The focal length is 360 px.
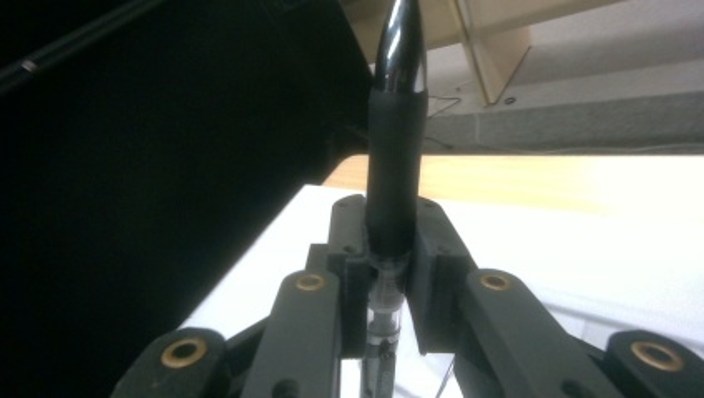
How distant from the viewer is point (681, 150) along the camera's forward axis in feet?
3.907

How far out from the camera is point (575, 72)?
5.322 ft

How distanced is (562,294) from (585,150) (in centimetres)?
142.4

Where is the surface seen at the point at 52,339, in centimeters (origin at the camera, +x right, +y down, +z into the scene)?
(-78.3, 36.7, 93.8)

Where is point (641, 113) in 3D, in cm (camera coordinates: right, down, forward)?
(105.5, -31.1, 130.1)

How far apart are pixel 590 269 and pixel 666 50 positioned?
1732 mm

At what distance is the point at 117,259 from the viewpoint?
1.033 metres

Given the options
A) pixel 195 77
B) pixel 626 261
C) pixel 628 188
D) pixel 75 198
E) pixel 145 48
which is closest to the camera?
pixel 626 261

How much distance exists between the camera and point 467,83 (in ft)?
6.591

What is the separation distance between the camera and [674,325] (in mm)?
215

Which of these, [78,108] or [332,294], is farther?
[78,108]

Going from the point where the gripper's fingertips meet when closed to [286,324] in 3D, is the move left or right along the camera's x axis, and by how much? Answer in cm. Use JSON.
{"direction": "left", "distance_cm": 1.9}

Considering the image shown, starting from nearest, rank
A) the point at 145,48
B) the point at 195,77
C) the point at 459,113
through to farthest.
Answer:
the point at 145,48 < the point at 195,77 < the point at 459,113

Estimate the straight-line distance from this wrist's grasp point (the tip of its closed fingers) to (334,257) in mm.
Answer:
39

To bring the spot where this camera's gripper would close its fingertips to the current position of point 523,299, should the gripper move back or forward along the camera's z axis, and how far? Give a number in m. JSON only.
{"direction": "back", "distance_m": 0.048}

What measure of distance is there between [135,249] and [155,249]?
0.054 metres

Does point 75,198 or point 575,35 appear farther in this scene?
point 575,35

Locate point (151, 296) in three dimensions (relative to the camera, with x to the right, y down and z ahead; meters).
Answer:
(-0.610, 0.297, 1.097)

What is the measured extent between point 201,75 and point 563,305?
1.234 metres

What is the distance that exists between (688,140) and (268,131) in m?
1.455

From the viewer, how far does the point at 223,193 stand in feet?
4.065

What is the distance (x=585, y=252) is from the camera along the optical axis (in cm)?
27.4

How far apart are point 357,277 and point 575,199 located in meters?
0.335

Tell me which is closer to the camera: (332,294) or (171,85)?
(332,294)

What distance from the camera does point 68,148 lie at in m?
0.958

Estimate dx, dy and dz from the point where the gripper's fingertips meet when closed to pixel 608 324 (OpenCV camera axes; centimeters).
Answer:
(15.8, 7.5, 11.9)

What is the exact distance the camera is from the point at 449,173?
0.456 m
